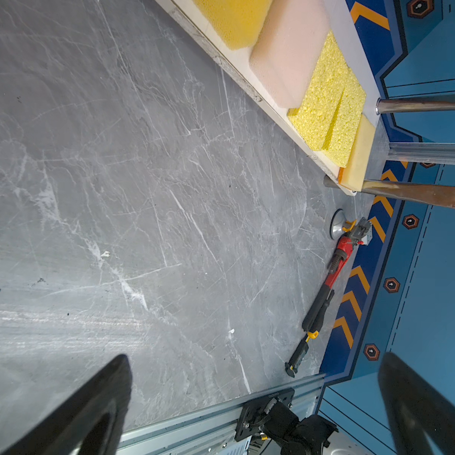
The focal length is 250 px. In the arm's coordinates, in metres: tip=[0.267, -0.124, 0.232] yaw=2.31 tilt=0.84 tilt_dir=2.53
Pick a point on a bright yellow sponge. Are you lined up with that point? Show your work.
Bright yellow sponge: at (236, 18)
Spot straight below the gripper: (77, 231)
Gap right in the image ≈ 0.120 m
Gap up in the image ≈ 0.166 m
Image right, in the arm's axes = (cos(yaw), sin(yaw)) = (cos(2.31), sin(2.31)) = (-0.674, 0.739)
Image up, in the arm's axes = (-sin(yaw), cos(yaw)) = (-0.739, -0.674)
Move = gap right × image right + gap up × image up = 0.120 × (-0.674, 0.739) + 0.166 × (-0.739, -0.674) = (-0.204, -0.023) m
New position = tip + move = (0.267, -0.124) + (-0.204, -0.023) = (0.063, -0.147) m
Distance to move = √((-0.204)² + (-0.023)²) = 0.205 m
Lined up (within 0.02 m)? 0.205 ≥ 0.02, so no
